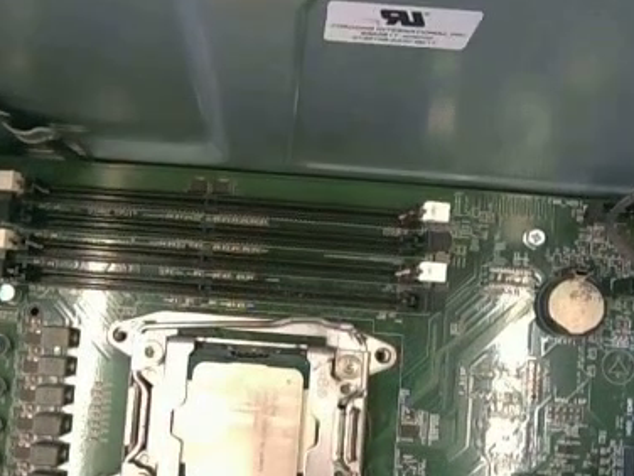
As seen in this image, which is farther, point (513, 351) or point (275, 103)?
point (513, 351)

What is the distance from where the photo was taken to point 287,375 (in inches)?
9.04

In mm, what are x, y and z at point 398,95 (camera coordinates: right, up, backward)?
(21, 36, -178)

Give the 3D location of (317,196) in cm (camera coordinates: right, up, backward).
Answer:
(0.0, 1.5, -24.9)

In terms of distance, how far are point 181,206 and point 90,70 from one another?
2.99 inches

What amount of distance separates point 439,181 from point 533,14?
117 millimetres

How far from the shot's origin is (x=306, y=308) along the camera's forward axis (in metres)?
0.24

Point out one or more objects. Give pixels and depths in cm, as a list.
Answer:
- grey metal case wall (147,37): 15.5 cm
- white rectangular label (403,21): 14.1 cm

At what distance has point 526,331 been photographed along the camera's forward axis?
246 mm

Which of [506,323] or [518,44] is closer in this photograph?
[518,44]

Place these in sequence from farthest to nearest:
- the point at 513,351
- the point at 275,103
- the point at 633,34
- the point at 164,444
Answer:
the point at 513,351 > the point at 164,444 > the point at 275,103 > the point at 633,34

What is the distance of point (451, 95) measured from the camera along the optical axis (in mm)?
176

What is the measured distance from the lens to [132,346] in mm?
234

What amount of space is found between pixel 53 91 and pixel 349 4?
4.01 inches

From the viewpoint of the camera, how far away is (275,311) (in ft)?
0.79

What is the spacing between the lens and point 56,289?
0.24m

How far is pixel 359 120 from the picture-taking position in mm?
198

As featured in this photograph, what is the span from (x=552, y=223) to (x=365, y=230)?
70 mm
